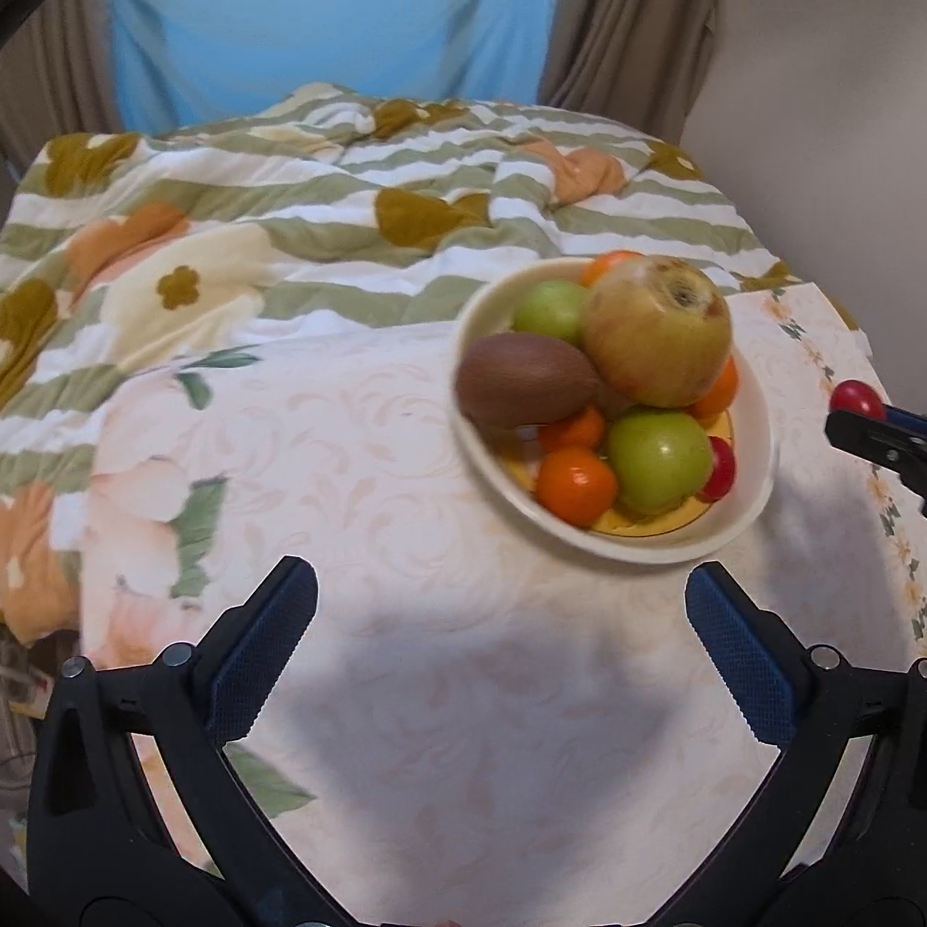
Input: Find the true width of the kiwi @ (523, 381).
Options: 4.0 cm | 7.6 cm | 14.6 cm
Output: 4.0 cm
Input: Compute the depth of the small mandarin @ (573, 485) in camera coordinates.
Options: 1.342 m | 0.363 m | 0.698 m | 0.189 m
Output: 0.189 m
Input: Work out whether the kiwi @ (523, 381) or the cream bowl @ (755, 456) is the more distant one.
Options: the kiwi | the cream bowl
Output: the cream bowl
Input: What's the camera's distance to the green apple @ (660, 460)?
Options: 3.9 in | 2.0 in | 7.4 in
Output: 7.4 in
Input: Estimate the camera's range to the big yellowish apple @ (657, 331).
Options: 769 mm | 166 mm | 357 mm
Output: 166 mm
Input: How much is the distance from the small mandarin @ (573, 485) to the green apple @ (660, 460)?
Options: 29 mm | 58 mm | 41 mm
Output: 41 mm
